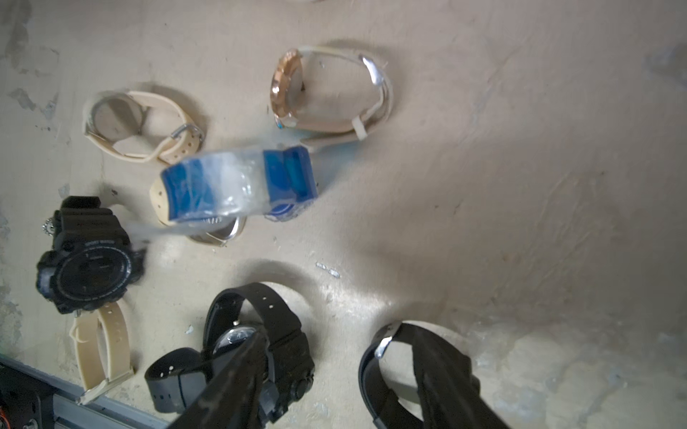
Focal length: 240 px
Does the robot need to move its hand up or down, as its camera sees things, to point at the watch seen at <344, 130>? Reply in plain English.

Camera frame says up.

What is the remaining forward travel for the fingers to reach the watch seen at <344, 130>, in metres? Reply in plain English.

About 0.075 metres along the axis.

